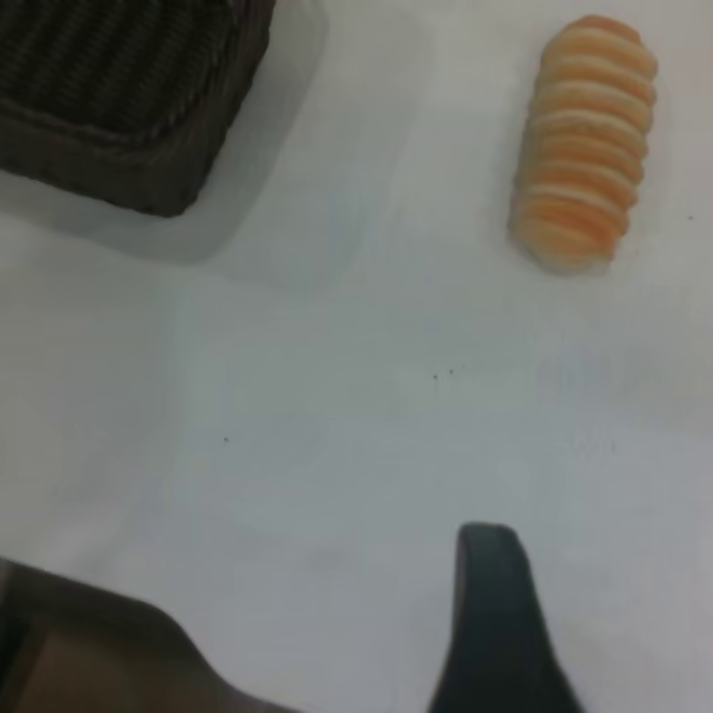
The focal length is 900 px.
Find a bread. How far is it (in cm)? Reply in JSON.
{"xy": [594, 95], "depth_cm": 47.3}
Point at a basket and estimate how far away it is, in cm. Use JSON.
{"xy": [107, 100], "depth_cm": 51.2}
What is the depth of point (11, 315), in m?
0.489
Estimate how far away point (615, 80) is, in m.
0.480
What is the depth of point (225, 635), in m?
0.427
